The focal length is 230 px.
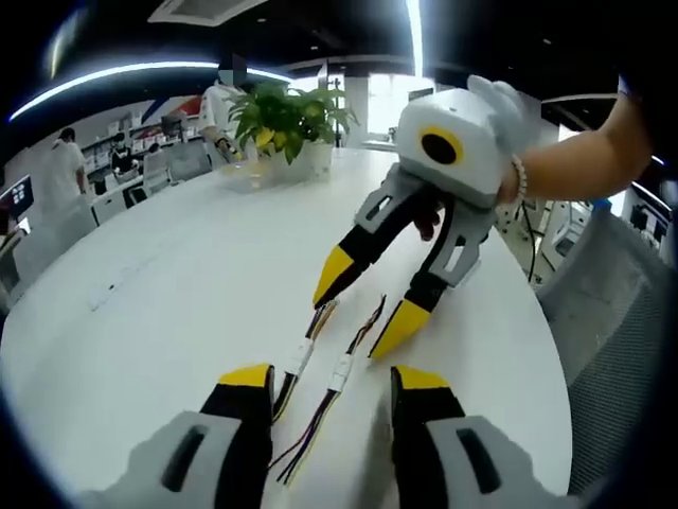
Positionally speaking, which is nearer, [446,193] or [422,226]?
[446,193]

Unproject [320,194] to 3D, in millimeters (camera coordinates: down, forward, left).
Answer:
(-164, 522, 40)

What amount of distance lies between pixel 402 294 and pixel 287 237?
0.631ft

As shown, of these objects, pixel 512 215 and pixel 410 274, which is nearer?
pixel 410 274

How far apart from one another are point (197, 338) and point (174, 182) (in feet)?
8.710

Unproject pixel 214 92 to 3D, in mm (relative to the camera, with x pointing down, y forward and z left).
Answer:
(-1146, 1006, 825)

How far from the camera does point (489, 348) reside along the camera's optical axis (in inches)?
6.39

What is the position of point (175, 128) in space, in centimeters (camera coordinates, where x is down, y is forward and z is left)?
(-239.5, 266.3, 288.9)

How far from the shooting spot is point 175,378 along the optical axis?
13.2 cm

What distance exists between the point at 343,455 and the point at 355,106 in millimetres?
5267

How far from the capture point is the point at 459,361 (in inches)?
6.15

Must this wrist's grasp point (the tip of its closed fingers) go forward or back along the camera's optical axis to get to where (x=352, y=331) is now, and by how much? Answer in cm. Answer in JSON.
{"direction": "forward", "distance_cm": 6.5}

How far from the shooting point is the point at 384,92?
3.683 metres

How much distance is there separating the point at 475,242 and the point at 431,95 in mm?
102

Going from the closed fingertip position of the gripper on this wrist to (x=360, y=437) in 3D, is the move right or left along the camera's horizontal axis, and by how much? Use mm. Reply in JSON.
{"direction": "right", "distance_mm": 18}

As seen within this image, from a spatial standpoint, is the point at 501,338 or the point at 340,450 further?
the point at 501,338

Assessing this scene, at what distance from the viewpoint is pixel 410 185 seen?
15.8 centimetres

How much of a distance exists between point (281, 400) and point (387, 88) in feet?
17.383

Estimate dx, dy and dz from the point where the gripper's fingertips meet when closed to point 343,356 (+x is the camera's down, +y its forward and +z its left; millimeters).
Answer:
(24, 42, -8)

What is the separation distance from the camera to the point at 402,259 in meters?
0.285

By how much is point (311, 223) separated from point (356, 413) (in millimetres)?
308

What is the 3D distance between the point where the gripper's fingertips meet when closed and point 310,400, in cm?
4.9

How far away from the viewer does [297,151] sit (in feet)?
1.802

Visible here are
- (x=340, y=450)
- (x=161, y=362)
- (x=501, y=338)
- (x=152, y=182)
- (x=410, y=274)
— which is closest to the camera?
(x=340, y=450)

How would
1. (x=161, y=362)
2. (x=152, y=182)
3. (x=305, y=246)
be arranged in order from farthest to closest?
(x=152, y=182), (x=305, y=246), (x=161, y=362)

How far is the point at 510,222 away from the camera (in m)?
2.461

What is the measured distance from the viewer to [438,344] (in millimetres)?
174
